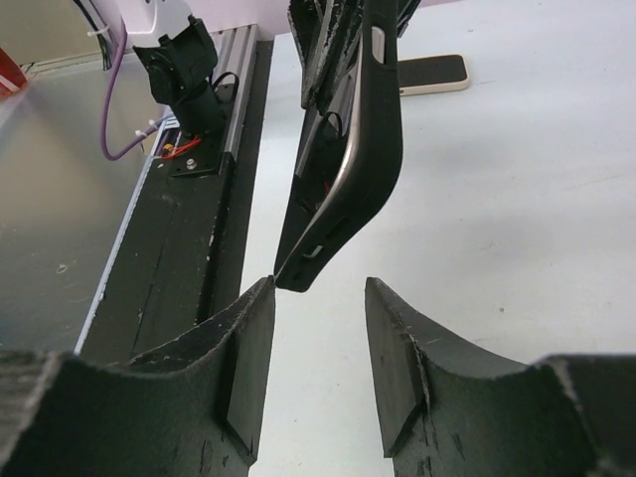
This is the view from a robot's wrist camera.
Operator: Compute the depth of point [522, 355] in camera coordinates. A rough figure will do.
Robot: 31 cm
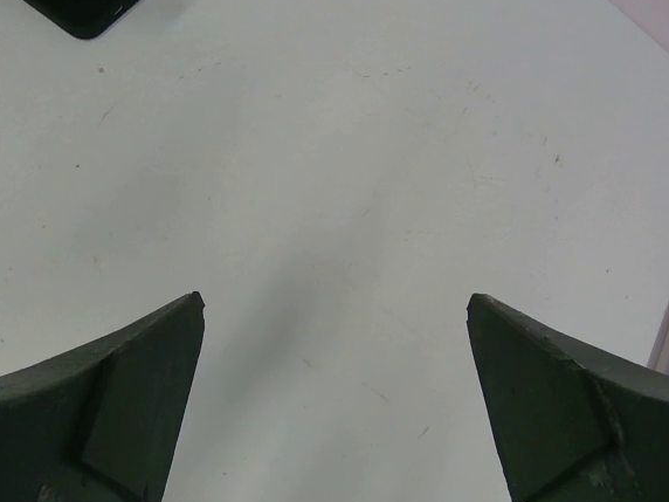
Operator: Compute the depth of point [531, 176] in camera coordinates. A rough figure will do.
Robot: 44 cm
